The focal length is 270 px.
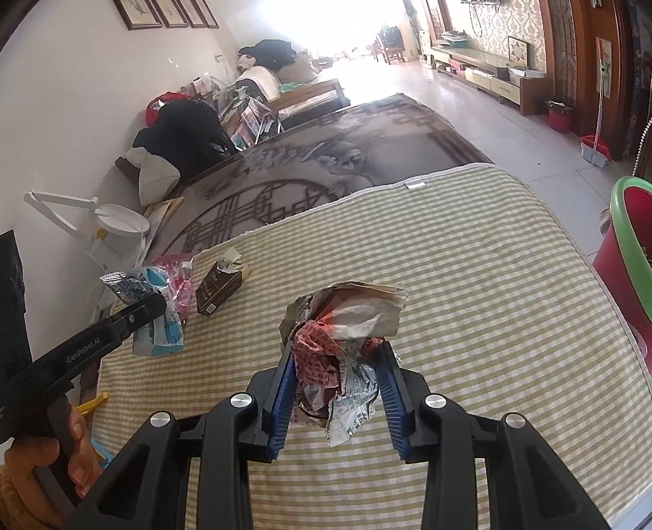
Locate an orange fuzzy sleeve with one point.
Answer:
(13, 508)

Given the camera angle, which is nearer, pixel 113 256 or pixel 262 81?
pixel 113 256

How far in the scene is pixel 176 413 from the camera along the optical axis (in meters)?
0.258

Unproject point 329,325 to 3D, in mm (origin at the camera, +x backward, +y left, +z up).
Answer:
(-103, -1, -23)

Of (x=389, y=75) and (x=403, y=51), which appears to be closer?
(x=389, y=75)

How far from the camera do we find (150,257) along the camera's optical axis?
1.713 feet

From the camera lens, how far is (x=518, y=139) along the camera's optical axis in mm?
1470

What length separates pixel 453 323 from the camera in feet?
0.717

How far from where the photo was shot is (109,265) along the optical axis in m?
0.508

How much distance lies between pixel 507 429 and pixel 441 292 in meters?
0.200

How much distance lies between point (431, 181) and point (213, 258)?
0.345 meters

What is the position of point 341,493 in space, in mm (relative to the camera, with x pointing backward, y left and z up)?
(-161, -10, -181)

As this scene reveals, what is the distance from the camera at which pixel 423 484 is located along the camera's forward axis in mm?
146

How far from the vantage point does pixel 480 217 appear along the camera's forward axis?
0.275m

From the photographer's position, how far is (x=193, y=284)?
0.389 meters

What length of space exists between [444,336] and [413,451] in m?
0.178

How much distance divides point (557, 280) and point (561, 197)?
143.5cm

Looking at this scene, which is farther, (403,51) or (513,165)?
(403,51)
